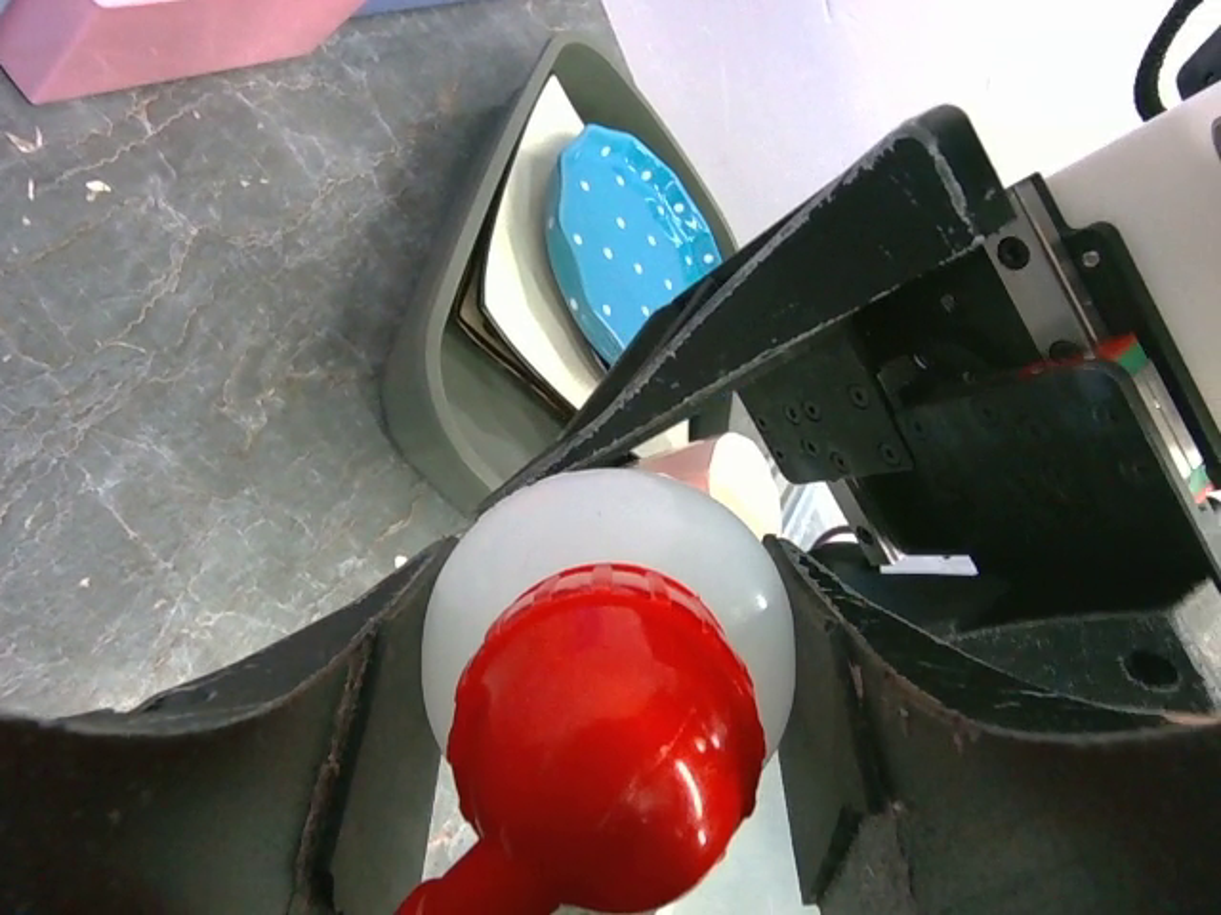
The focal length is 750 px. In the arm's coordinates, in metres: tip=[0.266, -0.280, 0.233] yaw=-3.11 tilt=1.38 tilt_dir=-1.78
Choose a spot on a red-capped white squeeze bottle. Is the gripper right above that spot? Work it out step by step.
Red-capped white squeeze bottle: at (607, 628)
Spot straight below the gripper: (159, 651)
Gap right in the picture: about -0.050 m, after correcting for the viewing angle (in raw pixels, the point is right of the landing spot)
Gap up in the picture: about -0.025 m, after correcting for the viewing angle (in raw pixels, the point is above the landing spot)
Picture right, in the arm's axes = (cos(yaw), sin(yaw)) = (cos(-3.11), sin(-3.11)) = (-1.000, -0.032)
Picture up, in the arm's axes = (-sin(yaw), cos(yaw)) = (0.032, -1.000)
Move = gap right * picture right + gap up * picture up = -0.050 * (-1.000, -0.032) + (-0.025) * (0.032, -1.000) = (0.049, 0.027) m
New position = tip + move = (0.266, -0.280) + (0.049, 0.027) = (0.315, -0.253) m
Distance to move = sqrt(0.049^2 + 0.027^2) = 0.056 m
Lined up (within 0.02 m)? 0.056 >= 0.02, so no
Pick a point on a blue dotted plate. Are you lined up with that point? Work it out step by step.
Blue dotted plate: at (630, 237)
Spot straight below the gripper: (159, 651)
Gap right in the picture: about 0.219 m
Gap up in the picture: about 0.297 m
Picture right, in the arm's axes = (cos(yaw), sin(yaw)) = (cos(-3.11), sin(-3.11)) = (-1.000, -0.032)
Picture up, in the arm's axes = (-sin(yaw), cos(yaw)) = (0.032, -1.000)
Move = gap right * picture right + gap up * picture up = 0.219 * (-1.000, -0.032) + 0.297 * (0.032, -1.000) = (-0.209, -0.304) m
New position = tip + move = (0.266, -0.280) + (-0.209, -0.304) = (0.057, -0.584) m
Distance to move = sqrt((-0.209)^2 + (-0.304)^2) = 0.369 m
Lined up (within 0.02 m)? 0.369 >= 0.02, so no
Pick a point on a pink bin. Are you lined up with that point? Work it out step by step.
Pink bin: at (65, 48)
Spot straight below the gripper: (159, 651)
Gap right in the picture: about -0.090 m
Gap up in the picture: about 0.190 m
Picture right, in the arm's axes = (cos(yaw), sin(yaw)) = (cos(-3.11), sin(-3.11)) = (-1.000, -0.032)
Picture up, in the arm's axes = (-sin(yaw), cos(yaw)) = (0.032, -1.000)
Move = gap right * picture right + gap up * picture up = -0.090 * (-1.000, -0.032) + 0.190 * (0.032, -1.000) = (0.096, -0.187) m
New position = tip + move = (0.266, -0.280) + (0.096, -0.187) = (0.362, -0.467) m
Distance to move = sqrt(0.096^2 + (-0.187)^2) = 0.210 m
Lined up (within 0.02 m)? 0.210 >= 0.02, so no
